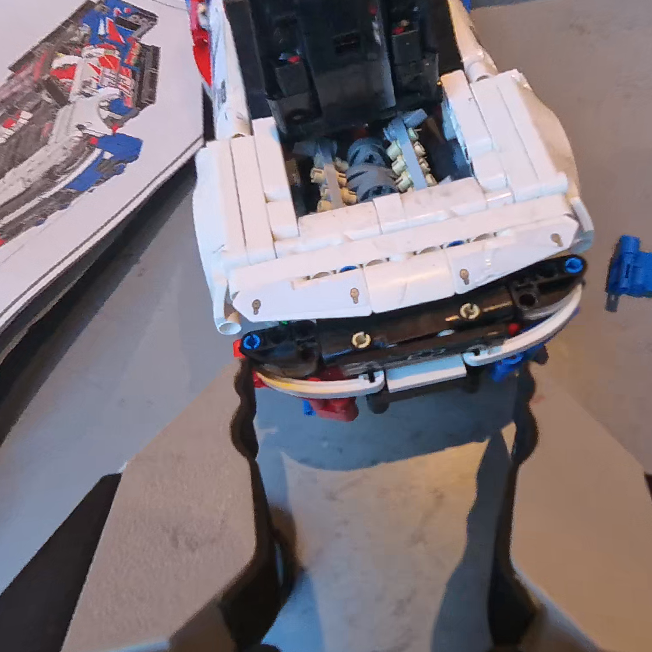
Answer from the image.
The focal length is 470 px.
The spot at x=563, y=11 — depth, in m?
0.270 metres
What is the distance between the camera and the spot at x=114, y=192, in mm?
244 millimetres
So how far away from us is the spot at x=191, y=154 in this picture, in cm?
25.2 centimetres
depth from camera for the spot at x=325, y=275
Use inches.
5.6 inches
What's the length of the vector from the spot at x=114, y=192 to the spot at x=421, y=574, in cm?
21.6 centimetres
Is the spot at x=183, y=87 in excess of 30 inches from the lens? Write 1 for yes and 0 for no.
0
